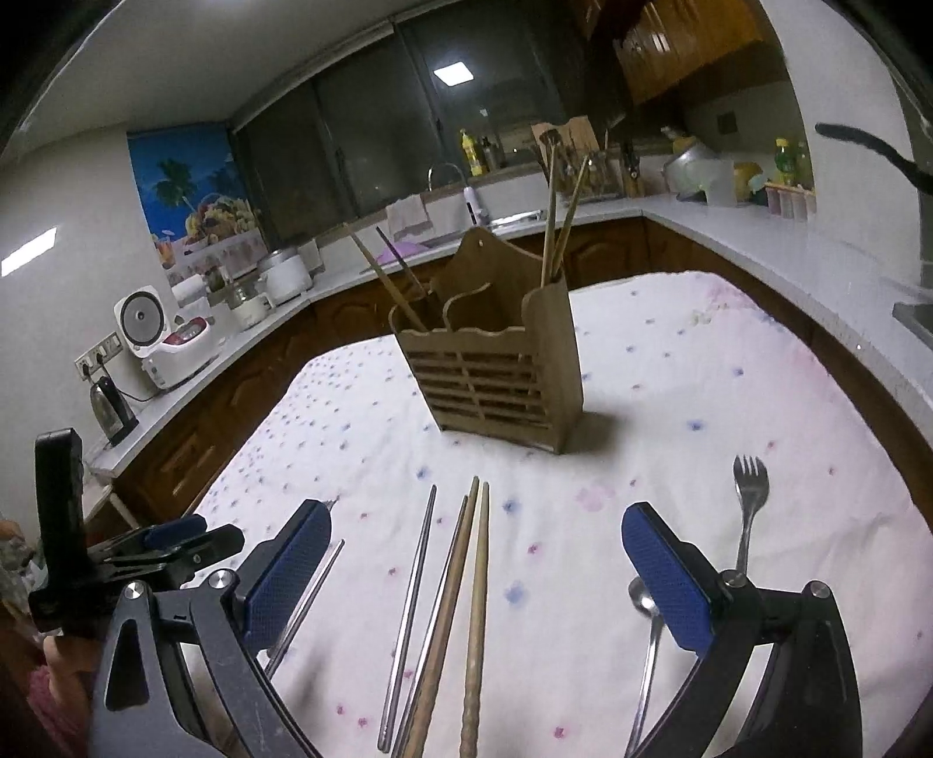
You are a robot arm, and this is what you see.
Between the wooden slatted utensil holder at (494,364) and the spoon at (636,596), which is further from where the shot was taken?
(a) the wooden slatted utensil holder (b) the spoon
(a)
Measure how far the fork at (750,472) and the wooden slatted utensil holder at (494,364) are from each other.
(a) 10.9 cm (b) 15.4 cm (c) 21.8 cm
(c)
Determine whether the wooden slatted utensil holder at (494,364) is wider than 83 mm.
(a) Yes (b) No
(a)
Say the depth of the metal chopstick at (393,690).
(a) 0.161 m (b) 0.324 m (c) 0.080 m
(a)
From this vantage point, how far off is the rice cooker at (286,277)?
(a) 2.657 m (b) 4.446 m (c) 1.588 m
(c)
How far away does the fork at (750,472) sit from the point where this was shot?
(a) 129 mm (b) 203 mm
(b)
